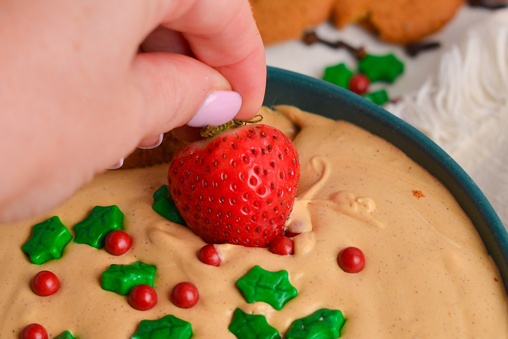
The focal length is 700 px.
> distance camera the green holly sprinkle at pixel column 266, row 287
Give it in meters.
0.170 m.
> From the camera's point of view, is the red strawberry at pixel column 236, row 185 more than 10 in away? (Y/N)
N.
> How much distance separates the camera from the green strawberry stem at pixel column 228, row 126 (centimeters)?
18.0 cm.
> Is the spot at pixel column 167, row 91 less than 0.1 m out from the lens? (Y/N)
N.
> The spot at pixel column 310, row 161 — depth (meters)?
0.207 m.
